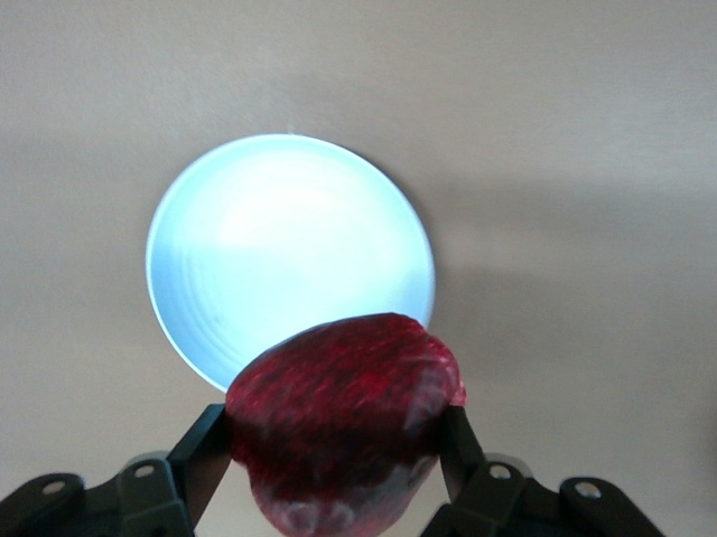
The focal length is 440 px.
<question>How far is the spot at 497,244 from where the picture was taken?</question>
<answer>Looks like 30.6 centimeters.</answer>
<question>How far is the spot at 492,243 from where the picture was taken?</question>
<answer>Looks like 30.6 centimeters.</answer>
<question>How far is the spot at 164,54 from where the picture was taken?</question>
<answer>Looks like 28.3 centimeters.</answer>
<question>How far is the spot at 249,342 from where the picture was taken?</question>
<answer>Looks like 32.5 centimeters.</answer>
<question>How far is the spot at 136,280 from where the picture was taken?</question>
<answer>Looks like 32.5 centimeters.</answer>
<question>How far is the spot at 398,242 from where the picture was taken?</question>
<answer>Looks like 29.7 centimeters.</answer>
